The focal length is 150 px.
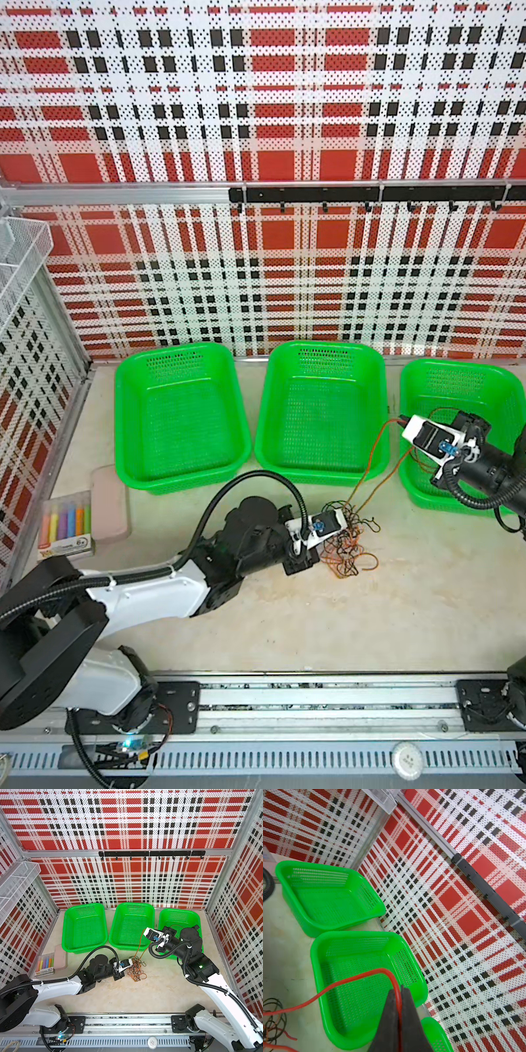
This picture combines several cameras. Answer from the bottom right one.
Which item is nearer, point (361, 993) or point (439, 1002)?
point (361, 993)

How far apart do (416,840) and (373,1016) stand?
26.37 inches

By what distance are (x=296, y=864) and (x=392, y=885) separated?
42.2 centimetres

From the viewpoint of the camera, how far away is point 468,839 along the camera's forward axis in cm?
52.8

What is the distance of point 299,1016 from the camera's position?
0.349m

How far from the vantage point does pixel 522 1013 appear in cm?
45.2

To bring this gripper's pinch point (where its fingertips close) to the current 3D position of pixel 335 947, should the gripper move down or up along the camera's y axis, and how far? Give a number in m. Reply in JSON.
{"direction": "down", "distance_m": 0.029}

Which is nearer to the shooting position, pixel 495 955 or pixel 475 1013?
pixel 495 955

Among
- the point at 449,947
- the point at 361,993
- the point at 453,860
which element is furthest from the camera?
the point at 449,947

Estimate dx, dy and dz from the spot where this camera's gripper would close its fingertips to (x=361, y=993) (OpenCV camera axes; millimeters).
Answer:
(-106, 169, 379)

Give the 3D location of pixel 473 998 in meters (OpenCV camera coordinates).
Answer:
(0.296, 0.270, 0.545)

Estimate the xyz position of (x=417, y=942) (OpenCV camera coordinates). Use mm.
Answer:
(111, 95, 695)

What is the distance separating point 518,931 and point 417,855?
1.544 ft

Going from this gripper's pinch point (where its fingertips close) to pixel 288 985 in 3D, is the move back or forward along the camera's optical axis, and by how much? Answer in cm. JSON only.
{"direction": "forward", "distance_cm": 27.4}

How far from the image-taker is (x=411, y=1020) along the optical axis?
72 millimetres

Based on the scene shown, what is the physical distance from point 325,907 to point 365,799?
0.495 m

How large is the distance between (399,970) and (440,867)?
1.421 feet

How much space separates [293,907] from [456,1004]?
67.6cm

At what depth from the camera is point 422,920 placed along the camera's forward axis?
673mm

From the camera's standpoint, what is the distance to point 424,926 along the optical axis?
667 millimetres

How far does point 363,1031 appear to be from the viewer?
1.133 feet

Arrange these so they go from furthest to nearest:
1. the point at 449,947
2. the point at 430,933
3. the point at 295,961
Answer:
the point at 430,933 → the point at 449,947 → the point at 295,961

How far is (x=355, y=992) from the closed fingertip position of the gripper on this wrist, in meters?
0.420

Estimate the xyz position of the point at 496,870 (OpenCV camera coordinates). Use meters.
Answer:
(0.339, -0.153, 0.478)

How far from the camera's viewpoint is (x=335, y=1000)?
414 millimetres

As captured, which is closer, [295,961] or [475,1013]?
[295,961]

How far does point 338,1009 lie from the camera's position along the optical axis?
0.406 m
